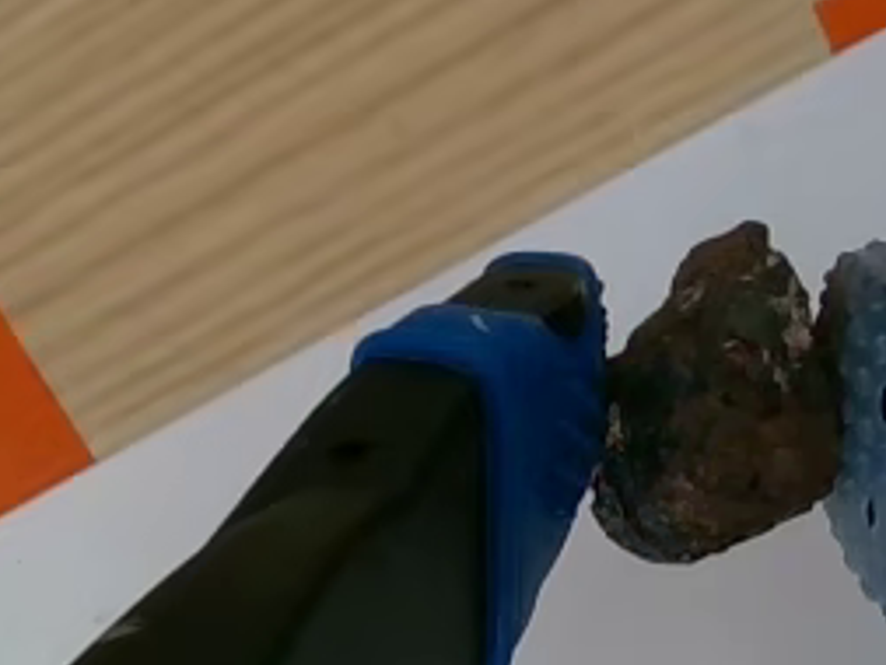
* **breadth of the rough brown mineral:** 2.3 cm
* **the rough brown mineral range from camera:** 13.6 cm
